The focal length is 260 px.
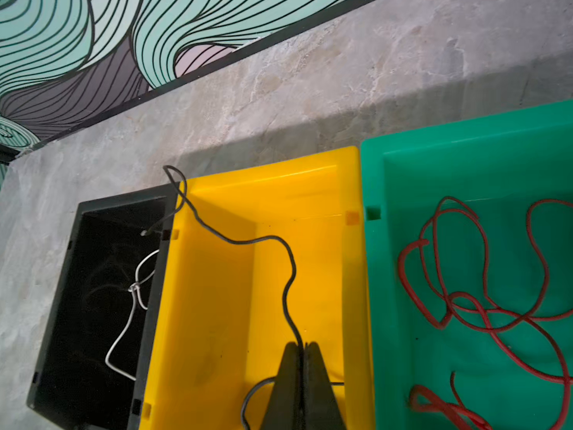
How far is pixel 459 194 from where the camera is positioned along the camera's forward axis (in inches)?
5.68

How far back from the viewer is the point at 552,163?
4.30 inches

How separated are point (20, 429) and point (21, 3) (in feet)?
1.514

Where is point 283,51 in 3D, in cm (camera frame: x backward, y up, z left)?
(-28.0, 16.7, 0.2)

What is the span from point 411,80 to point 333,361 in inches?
8.18

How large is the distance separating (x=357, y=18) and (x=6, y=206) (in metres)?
0.677

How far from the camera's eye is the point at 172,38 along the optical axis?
0.342 m

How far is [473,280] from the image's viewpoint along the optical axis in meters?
0.147

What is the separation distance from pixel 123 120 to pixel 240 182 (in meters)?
0.350

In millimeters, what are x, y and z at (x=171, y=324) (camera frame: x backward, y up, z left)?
(-155, -58, 65)

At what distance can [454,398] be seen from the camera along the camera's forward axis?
14.1 cm

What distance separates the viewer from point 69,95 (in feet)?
1.469

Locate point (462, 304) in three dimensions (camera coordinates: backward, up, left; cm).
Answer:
(-14.7, -4.9, -10.2)

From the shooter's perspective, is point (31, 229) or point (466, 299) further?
point (31, 229)

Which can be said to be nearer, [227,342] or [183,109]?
[227,342]

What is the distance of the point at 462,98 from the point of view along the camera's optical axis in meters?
0.181

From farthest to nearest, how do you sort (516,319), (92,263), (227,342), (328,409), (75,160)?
(75,160) → (92,263) → (227,342) → (516,319) → (328,409)

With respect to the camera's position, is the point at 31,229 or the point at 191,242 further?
the point at 31,229

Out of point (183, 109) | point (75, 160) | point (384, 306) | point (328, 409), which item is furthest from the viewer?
point (75, 160)

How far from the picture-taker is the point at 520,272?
0.138 metres

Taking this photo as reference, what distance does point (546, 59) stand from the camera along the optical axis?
0.529 feet

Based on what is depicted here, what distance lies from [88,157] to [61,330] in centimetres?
30.1
